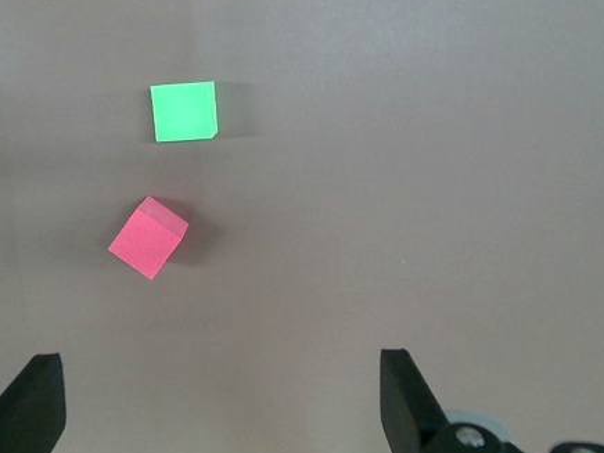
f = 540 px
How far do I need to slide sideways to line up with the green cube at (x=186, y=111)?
6.1 centimetres to the left
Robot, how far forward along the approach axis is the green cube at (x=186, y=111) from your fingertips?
41.5 centimetres
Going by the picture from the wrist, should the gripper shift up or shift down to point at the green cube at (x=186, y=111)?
up
